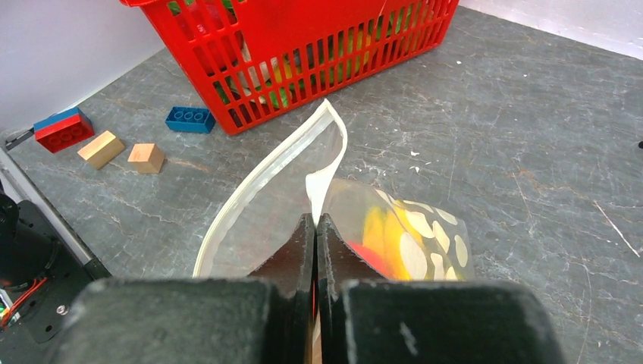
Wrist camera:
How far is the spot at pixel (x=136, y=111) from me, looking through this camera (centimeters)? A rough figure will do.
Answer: The spot at pixel (x=136, y=111) sits about 52 centimeters away.
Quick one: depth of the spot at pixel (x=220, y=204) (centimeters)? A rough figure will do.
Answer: 41 centimeters, roughly.
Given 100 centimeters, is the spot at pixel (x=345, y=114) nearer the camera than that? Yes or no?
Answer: Yes
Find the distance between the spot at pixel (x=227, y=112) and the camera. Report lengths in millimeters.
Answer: 418 millimeters, roughly.
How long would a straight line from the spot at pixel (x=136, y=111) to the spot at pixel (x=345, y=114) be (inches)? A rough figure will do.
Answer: 13 inches or so.
